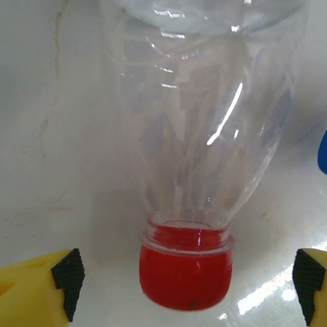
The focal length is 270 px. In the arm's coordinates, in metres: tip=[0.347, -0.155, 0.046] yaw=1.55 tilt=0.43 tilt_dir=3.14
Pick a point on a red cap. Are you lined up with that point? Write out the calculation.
Red cap: at (185, 272)
Going straight down, the gripper lands at: (186, 262)
Error right in the picture ~ 0.000 m
Error up in the picture ~ 0.002 m
Picture right, in the arm's axes = (cos(yaw), sin(yaw)) = (cos(1.55), sin(1.55)) = (0.021, 1.000)
Picture up, in the arm's axes = (-sin(yaw), cos(yaw)) = (-1.000, 0.021)
Move = error right * picture right + error up * picture up = 0.000 * (0.021, 1.000) + 0.002 * (-1.000, 0.021) = (-0.002, 0.000) m
Target = tip + move = (0.347, -0.155) + (-0.002, 0.000) = (0.345, -0.155) m
Length of the move = sqrt((-0.002)**2 + 0.000**2) = 0.002 m
Lined up (within 0.02 m)? 0.002 < 0.02, so yes
